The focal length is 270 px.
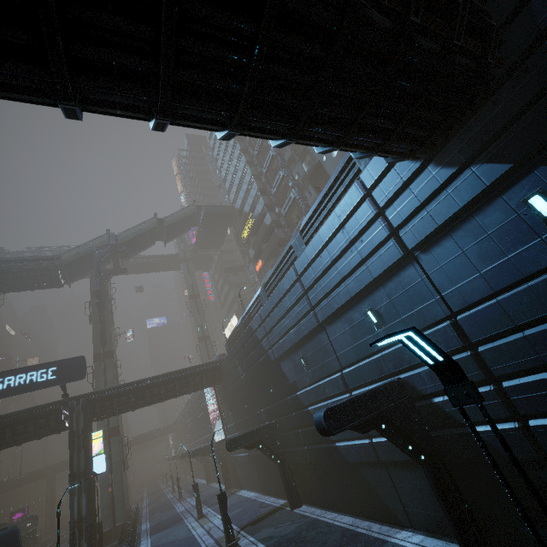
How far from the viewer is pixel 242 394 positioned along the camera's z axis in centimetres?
2525

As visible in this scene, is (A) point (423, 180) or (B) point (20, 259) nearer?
(A) point (423, 180)

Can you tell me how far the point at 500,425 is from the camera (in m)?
7.22

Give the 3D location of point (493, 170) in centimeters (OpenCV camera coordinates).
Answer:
(544, -254, 676)

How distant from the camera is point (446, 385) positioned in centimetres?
360

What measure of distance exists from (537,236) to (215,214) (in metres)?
45.0

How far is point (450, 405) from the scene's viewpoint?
8.25 m

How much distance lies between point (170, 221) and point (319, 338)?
1437 inches

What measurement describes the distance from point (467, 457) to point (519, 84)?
32.2ft

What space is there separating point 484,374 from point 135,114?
33.1 feet

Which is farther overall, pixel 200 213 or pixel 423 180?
pixel 200 213

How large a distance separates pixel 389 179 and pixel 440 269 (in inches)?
135

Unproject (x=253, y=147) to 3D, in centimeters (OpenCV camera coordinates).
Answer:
(-311, -1955, 4241)

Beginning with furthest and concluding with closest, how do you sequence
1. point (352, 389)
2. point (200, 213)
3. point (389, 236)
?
point (200, 213)
point (352, 389)
point (389, 236)

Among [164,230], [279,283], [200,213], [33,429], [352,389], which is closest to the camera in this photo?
[352,389]

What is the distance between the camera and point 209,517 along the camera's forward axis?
73.4 feet

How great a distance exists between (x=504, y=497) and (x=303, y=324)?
9.33 meters

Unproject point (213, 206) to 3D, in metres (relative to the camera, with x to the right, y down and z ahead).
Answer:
(-10.41, -11.59, 47.25)

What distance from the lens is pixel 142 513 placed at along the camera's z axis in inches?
1459

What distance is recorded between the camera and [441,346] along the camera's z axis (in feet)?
27.3

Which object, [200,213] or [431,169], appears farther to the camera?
[200,213]

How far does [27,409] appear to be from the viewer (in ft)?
71.3

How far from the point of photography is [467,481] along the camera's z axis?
324 inches
